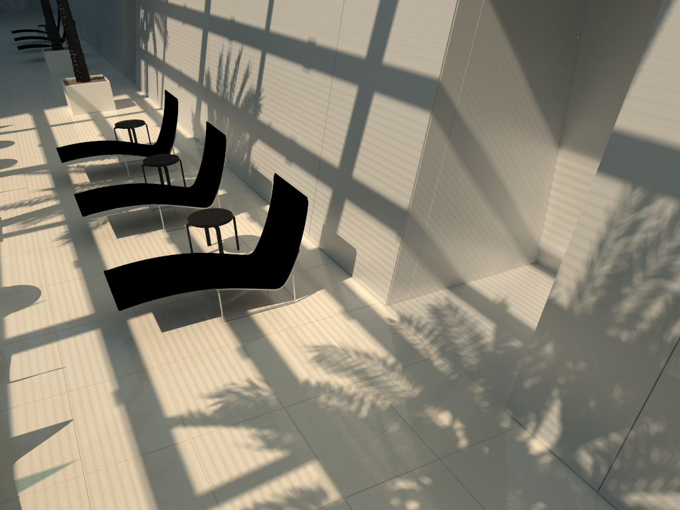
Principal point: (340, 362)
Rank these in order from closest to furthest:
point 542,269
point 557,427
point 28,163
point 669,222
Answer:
point 669,222 < point 557,427 < point 542,269 < point 28,163

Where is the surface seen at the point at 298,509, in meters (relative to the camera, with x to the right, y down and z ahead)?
(-0.29, 1.04, 4.09)

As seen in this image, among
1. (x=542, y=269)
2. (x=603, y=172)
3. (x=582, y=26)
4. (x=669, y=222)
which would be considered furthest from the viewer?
(x=542, y=269)

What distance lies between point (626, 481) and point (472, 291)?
3.09 m

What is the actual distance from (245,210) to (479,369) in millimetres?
4842

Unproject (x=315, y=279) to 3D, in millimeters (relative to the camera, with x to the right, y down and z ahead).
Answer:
(-286, -987, 6841)

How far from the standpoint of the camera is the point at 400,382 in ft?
17.1

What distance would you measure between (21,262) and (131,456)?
4.25 metres

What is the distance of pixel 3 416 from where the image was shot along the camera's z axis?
16.3 ft

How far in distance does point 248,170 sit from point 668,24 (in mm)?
7048

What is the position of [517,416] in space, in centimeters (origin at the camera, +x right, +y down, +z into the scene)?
(146, 44, 475)

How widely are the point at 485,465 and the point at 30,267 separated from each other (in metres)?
6.11

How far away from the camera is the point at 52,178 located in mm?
10024

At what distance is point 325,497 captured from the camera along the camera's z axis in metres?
4.17

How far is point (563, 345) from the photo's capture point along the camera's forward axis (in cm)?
427

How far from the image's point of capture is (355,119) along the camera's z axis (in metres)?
6.45

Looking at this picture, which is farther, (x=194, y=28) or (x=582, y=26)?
(x=194, y=28)

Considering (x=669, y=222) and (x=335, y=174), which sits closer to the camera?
(x=669, y=222)

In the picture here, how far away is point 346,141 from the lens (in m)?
6.67

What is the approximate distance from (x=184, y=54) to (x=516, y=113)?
8764mm

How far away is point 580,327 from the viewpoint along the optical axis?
4.12 metres

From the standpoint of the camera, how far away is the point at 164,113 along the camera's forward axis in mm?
10454

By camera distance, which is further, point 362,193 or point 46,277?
point 46,277
